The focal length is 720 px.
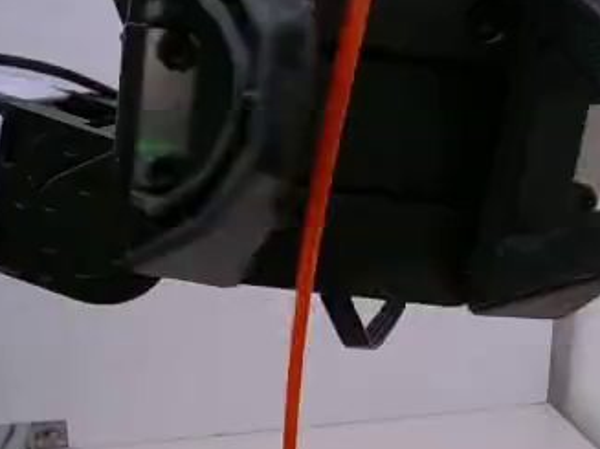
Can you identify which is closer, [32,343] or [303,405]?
[32,343]

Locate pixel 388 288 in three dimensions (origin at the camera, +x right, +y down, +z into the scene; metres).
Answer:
(0.018, 0.014, 0.151)

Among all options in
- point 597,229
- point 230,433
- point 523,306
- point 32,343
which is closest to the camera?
point 597,229

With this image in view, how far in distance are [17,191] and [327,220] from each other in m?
0.124

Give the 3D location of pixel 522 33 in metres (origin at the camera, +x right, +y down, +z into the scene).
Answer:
(0.043, -0.037, 0.144)

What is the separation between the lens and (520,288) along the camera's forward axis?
13.0cm

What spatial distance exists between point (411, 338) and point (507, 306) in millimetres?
764

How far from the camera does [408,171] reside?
5.95 inches

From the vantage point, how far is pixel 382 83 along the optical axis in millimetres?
148

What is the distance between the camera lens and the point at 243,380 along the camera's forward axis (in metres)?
0.855

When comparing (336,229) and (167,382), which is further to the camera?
(167,382)

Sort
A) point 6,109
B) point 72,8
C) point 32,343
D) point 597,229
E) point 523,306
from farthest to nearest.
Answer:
1. point 32,343
2. point 72,8
3. point 6,109
4. point 523,306
5. point 597,229

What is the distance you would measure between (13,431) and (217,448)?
238 millimetres

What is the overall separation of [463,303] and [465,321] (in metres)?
0.762

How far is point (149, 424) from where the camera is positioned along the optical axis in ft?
2.778

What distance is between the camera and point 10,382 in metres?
0.812

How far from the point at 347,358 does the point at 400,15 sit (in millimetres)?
759

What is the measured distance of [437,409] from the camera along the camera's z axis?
90.6 centimetres

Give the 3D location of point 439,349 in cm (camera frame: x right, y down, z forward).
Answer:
(17.3, 15.6, 89.1)

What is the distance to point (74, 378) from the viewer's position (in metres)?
0.823

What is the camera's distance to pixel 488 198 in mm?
149

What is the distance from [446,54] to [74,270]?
0.139 m

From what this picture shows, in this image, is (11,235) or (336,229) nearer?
(336,229)
